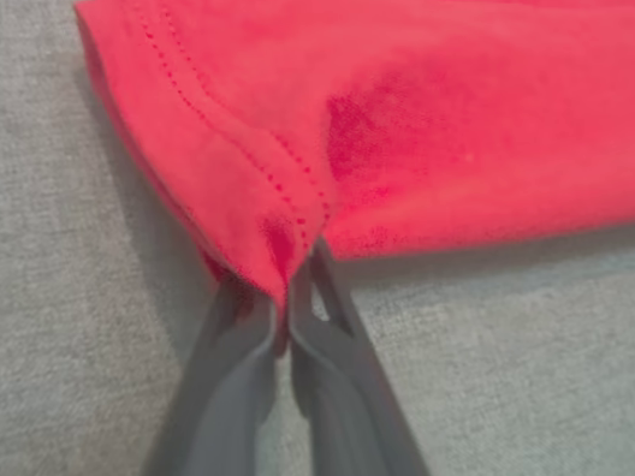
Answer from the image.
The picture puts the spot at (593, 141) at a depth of 15.6 centimeters.
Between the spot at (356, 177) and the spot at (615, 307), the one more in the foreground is the spot at (356, 177).
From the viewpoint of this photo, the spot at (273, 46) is 12.3 centimeters away.
